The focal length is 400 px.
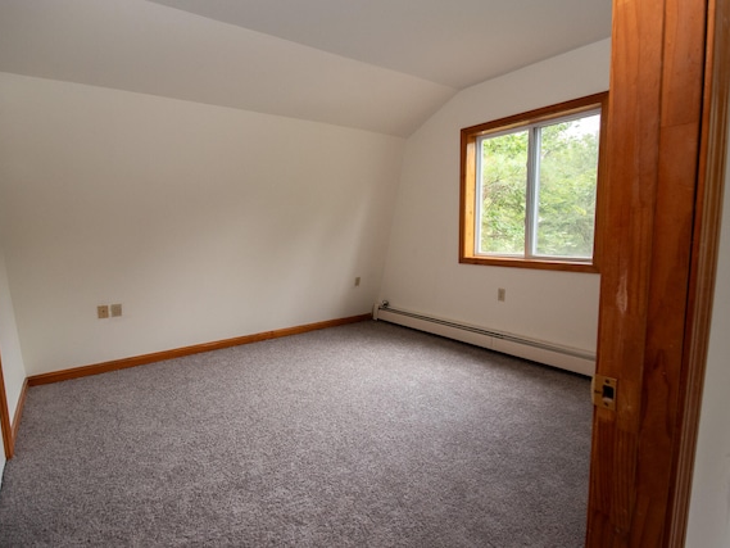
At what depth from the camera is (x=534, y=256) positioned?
3473mm

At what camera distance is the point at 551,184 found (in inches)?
131

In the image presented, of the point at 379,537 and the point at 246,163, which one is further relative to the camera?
the point at 246,163

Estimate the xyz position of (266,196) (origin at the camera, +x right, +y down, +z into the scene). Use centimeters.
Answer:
(-88, -68, 358)

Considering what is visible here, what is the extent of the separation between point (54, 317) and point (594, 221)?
158 inches

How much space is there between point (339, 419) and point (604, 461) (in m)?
1.92

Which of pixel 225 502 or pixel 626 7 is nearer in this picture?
pixel 626 7

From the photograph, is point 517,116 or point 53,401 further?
point 517,116

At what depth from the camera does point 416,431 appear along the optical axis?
2.24m

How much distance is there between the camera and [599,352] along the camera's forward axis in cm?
63

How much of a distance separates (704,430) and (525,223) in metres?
2.98

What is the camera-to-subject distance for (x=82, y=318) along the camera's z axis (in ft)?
9.91

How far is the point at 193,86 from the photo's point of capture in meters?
2.74

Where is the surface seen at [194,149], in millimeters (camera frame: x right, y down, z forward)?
(-1298, -945, 3047)

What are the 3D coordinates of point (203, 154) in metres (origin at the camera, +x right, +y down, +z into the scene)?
(-1.25, -0.92, 3.10)

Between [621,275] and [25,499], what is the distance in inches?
89.9

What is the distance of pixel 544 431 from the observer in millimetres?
2233

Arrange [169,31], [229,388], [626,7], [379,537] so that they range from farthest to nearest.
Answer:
[229,388] → [169,31] → [379,537] → [626,7]

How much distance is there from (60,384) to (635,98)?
3.67m

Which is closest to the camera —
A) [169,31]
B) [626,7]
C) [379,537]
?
[626,7]

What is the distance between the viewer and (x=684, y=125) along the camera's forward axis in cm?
53

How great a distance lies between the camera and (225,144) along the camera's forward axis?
3161 mm

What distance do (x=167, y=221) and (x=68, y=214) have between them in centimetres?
63
